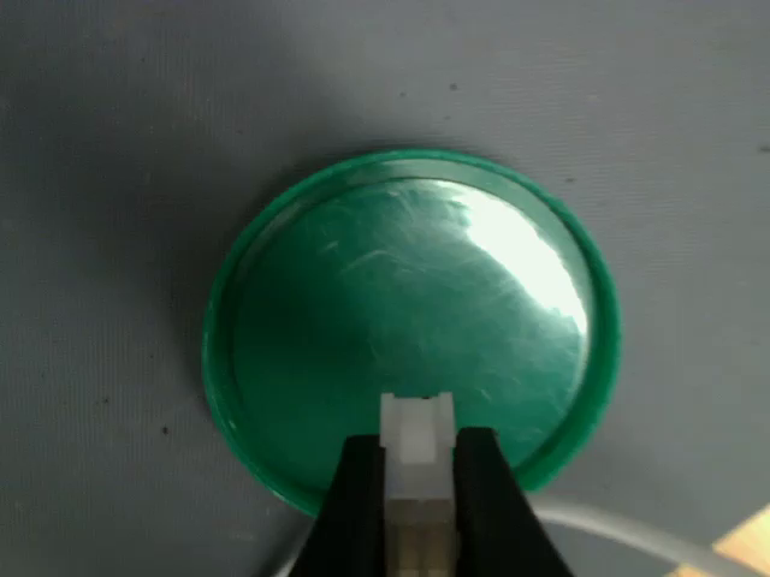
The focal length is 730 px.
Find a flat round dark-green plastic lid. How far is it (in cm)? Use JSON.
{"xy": [409, 326], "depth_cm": 15.5}
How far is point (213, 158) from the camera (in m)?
0.144
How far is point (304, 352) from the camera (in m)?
0.156
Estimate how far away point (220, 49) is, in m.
0.138
